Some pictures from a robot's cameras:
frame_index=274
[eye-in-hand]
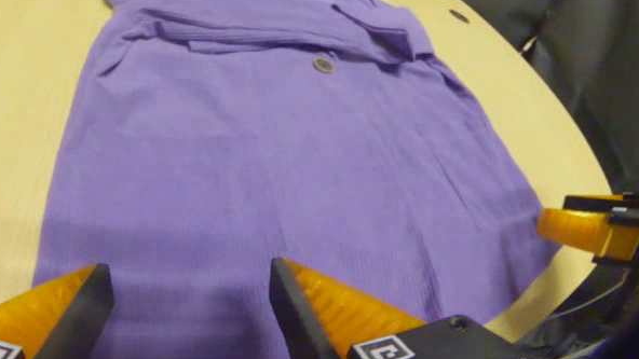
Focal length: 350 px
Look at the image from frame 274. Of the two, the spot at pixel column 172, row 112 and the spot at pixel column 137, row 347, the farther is the spot at pixel column 172, row 112.
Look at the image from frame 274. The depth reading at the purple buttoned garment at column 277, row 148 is 27cm.
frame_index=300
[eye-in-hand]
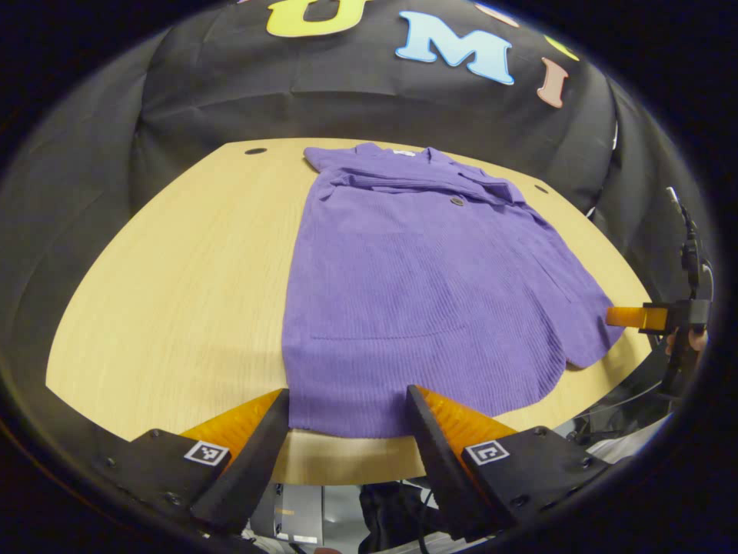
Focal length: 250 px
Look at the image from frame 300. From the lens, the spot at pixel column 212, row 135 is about 58cm away.
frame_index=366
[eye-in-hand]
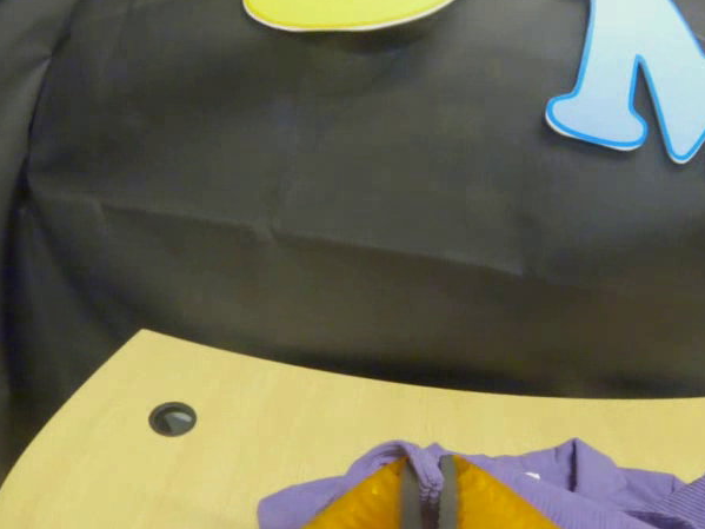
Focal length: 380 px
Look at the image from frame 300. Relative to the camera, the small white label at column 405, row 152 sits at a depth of 55cm.
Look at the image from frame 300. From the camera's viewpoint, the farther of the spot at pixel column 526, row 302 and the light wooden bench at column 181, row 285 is the spot at pixel column 526, row 302.
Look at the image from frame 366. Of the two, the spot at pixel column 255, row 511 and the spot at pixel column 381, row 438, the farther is the spot at pixel column 381, row 438.
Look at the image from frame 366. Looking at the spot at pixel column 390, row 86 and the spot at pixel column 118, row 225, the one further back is the spot at pixel column 118, row 225.
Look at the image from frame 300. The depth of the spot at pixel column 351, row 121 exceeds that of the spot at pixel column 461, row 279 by 35cm.
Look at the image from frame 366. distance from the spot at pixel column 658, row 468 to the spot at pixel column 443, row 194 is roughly 46cm
